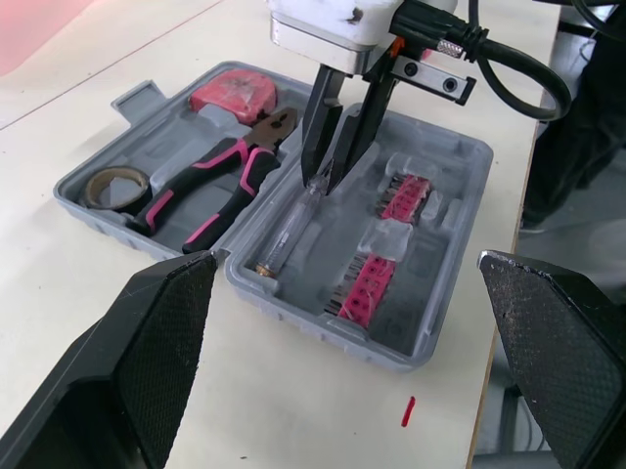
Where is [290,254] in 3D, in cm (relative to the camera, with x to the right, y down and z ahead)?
(-1.3, 1.4, 23.1)

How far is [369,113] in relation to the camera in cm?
21.2

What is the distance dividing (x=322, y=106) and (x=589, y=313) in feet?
0.56

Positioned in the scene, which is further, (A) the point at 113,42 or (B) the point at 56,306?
(A) the point at 113,42

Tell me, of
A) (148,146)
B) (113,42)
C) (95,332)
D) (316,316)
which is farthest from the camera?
(113,42)

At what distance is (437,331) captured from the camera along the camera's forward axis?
0.19 meters

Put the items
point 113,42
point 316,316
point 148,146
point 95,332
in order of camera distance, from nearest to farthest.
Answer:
1. point 95,332
2. point 316,316
3. point 148,146
4. point 113,42

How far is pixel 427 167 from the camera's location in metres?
0.28

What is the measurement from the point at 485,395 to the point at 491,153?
175mm

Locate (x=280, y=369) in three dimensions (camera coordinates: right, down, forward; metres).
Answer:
(-0.016, 0.070, 0.194)

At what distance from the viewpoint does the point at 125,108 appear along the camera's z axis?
0.28 metres

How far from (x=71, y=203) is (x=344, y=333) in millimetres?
177

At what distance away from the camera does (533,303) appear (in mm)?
80

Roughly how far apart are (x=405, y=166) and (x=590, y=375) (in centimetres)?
22.7

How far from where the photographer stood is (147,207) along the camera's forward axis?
0.23 metres

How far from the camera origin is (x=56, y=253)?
227mm

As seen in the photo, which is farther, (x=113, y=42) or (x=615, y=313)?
(x=113, y=42)

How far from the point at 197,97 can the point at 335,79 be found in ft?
0.50

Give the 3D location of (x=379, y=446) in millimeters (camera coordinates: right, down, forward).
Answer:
(32, 101, 178)

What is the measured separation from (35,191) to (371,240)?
0.23 meters

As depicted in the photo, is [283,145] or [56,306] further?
[283,145]

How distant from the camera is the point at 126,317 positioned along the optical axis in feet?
0.21

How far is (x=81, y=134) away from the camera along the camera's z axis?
299mm
